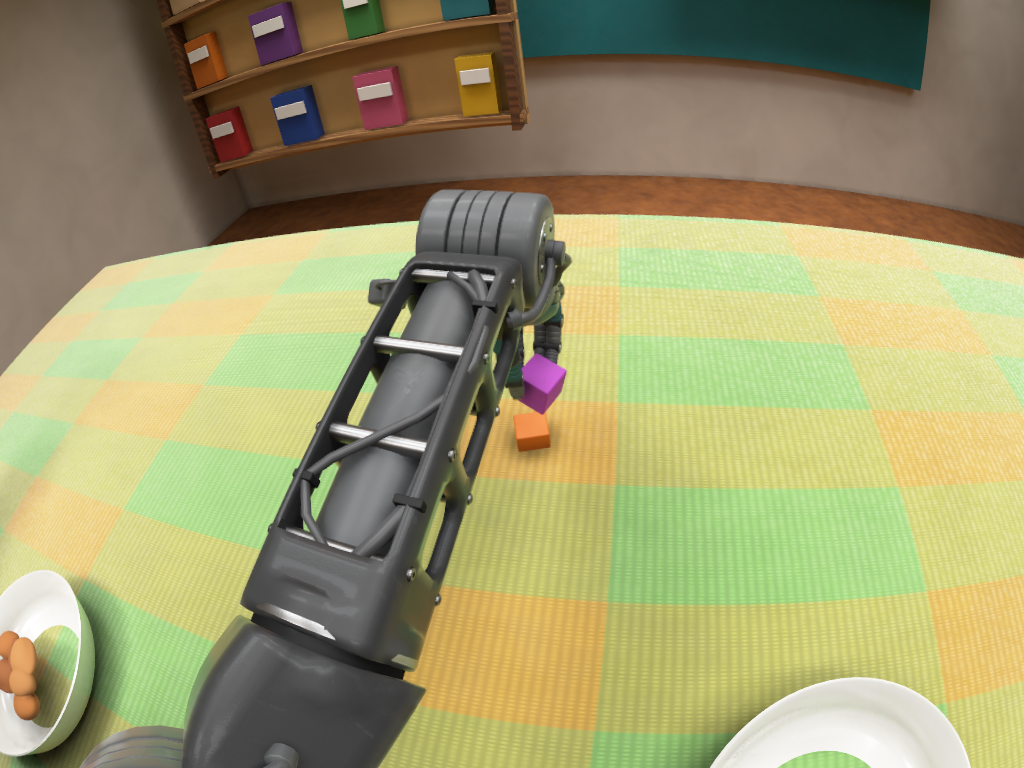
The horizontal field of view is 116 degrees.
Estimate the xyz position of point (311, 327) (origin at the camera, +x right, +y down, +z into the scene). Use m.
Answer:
(-0.346, -0.098, 0.824)

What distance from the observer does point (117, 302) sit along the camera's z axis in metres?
1.076

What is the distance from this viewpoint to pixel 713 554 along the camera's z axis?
456 mm

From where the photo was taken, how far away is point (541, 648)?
0.413 metres

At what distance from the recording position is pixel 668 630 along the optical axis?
1.338ft

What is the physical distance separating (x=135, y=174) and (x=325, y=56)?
1.549 metres

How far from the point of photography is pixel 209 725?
111 mm

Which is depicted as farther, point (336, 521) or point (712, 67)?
point (712, 67)

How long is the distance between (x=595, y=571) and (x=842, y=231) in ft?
2.981

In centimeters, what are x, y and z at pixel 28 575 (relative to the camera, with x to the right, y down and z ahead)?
(-65.2, 25.8, 42.3)

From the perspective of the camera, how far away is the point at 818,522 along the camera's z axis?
1.499 feet

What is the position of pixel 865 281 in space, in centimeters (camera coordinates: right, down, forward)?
(64.3, -18.6, 75.2)

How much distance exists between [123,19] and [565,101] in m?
3.095

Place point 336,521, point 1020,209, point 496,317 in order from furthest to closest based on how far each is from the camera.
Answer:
point 1020,209
point 496,317
point 336,521

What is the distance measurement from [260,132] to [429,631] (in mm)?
3212

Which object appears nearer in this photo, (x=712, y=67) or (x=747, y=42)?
(x=747, y=42)

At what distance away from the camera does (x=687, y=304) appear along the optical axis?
0.748 metres

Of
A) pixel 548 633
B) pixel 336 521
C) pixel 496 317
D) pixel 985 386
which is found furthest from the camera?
pixel 985 386

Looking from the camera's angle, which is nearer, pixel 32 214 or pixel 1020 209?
pixel 32 214

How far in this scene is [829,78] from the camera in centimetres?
234.2

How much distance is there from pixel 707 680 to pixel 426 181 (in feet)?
11.782

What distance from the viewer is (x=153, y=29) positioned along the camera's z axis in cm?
228.7

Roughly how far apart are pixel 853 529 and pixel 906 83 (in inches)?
134.80
